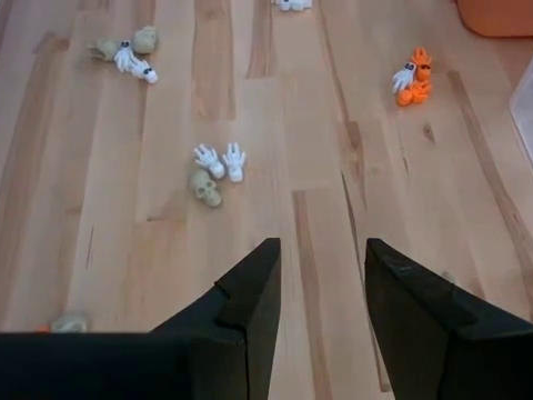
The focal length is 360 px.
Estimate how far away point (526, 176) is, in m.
0.30
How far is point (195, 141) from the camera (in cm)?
32.6
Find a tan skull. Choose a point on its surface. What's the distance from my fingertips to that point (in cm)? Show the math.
Where the fingertips would meet: at (330, 259), depth ≈ 10.9 cm
Tan skull: at (204, 188), depth ≈ 28.9 cm
Forward = object depth - fingertip depth = 28.9 - 10.9 = 18.0 cm
Right of the fingertips ≈ -8.3 cm
Down from the fingertips ≈ -2.6 cm
Straight-line distance = √(forward² + right² + down²) = √(18.0² + (-8.3)² + (-2.6)²) = 20.0 cm
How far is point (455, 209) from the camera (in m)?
0.29
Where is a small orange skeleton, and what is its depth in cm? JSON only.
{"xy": [414, 95], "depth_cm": 32.9}
